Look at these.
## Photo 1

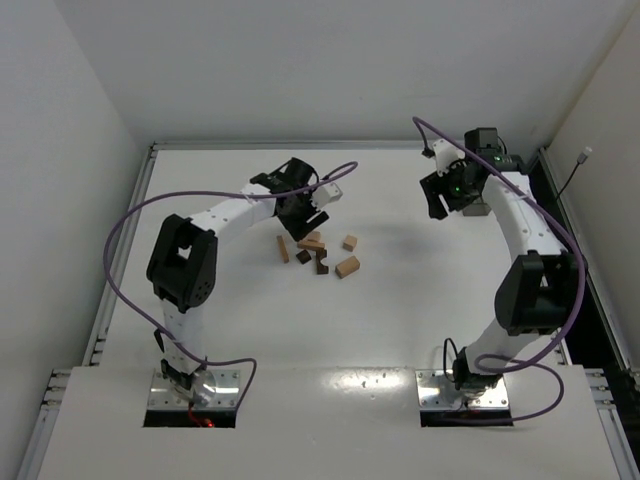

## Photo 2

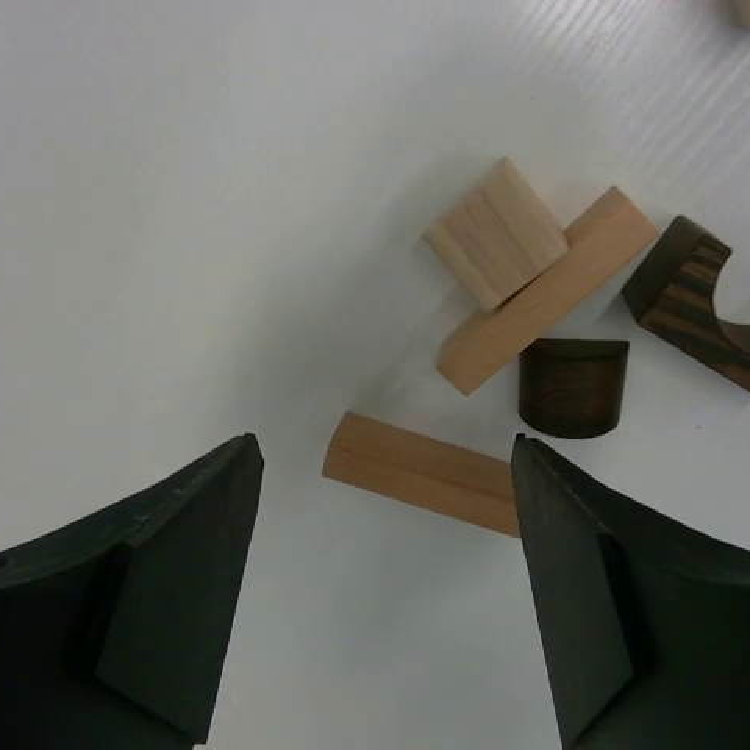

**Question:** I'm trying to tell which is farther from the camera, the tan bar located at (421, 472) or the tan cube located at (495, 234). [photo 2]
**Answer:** The tan bar.

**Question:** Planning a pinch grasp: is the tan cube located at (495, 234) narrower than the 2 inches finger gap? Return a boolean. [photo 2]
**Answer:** True

